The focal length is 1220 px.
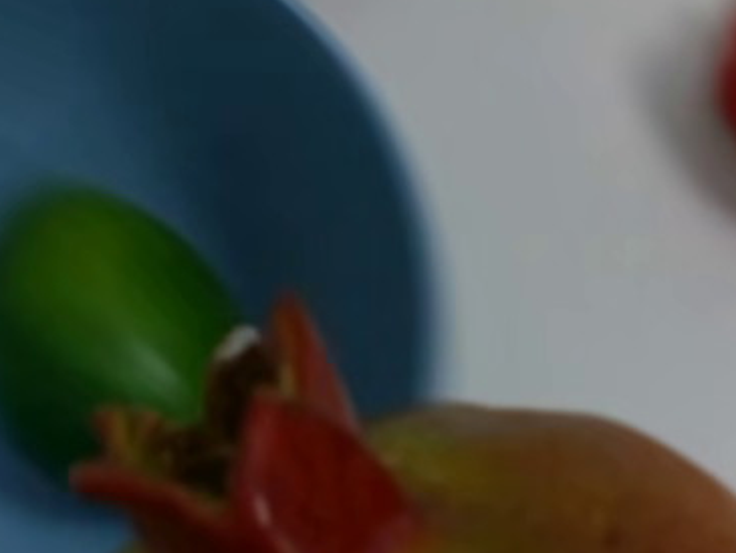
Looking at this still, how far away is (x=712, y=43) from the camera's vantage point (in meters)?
0.415

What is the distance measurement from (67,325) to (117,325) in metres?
0.012

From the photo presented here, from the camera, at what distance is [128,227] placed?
31.9cm

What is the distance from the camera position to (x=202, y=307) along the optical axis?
32.0cm

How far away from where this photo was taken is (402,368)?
29.2 cm

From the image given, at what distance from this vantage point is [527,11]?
42.1 centimetres

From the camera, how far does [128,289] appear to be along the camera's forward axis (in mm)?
311

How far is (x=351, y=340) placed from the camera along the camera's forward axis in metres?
0.309

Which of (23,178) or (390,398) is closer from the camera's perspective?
(390,398)

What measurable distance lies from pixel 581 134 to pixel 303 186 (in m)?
0.123

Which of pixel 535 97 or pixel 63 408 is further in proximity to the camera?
pixel 535 97

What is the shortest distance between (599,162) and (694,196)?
33 mm

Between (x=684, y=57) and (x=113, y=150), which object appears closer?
(x=113, y=150)

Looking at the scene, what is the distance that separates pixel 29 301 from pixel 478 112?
165 millimetres

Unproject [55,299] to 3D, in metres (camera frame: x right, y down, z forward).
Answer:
(-0.077, 0.006, 0.309)

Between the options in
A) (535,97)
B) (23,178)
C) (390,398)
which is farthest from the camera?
(535,97)

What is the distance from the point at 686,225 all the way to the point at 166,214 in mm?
164

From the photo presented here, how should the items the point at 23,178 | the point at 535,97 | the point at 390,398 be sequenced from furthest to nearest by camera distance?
the point at 535,97 > the point at 23,178 > the point at 390,398

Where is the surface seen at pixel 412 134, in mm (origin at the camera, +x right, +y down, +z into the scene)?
(15, -47, 404)

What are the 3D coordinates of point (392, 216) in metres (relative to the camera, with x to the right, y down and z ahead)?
(0.006, -0.014, 0.298)

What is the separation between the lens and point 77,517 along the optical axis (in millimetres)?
320

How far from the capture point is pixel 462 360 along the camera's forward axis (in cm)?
37.3
